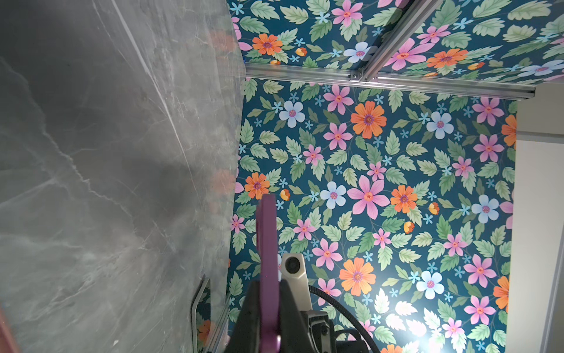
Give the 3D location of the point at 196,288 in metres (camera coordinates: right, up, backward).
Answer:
(-0.140, -0.194, -0.373)

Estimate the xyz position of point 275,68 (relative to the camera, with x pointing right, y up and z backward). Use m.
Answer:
(0.016, 0.344, -0.656)

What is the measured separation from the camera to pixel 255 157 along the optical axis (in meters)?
0.691

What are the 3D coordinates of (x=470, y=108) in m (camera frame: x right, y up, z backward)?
(0.673, 0.221, -0.661)

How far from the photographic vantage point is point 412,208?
26.18 inches

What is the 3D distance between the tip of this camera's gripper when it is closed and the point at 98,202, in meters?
0.144

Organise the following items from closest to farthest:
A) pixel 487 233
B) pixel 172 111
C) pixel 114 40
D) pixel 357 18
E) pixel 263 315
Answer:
pixel 263 315
pixel 114 40
pixel 172 111
pixel 357 18
pixel 487 233

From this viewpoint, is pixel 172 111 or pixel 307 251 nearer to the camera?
pixel 172 111

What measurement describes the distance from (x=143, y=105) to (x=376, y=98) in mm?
712

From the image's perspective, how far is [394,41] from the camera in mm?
458

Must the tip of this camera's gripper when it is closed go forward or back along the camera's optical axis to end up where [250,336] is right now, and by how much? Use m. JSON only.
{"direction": "back", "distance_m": 0.036}

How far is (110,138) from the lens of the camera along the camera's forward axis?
0.505 ft

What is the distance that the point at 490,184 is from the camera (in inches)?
25.81

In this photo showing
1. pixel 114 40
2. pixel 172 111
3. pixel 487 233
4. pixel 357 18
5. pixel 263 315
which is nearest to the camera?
pixel 263 315

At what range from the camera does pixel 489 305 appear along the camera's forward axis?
0.651 meters

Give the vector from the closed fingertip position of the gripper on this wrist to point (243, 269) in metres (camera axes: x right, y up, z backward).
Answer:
(-0.094, -0.247, -0.601)

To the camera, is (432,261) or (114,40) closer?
(114,40)

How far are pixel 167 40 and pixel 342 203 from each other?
0.625 m

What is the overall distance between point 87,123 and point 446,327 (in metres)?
1.019

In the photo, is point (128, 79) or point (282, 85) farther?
point (282, 85)

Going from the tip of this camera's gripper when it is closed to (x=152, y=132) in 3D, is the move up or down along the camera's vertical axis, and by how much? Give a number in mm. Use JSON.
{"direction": "up", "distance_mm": 95}

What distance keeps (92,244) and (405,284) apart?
838 mm

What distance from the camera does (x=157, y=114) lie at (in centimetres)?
20.9

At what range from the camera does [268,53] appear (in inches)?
23.51

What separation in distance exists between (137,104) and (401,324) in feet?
2.995

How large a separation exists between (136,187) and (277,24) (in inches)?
19.39

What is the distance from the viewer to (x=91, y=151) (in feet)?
0.457
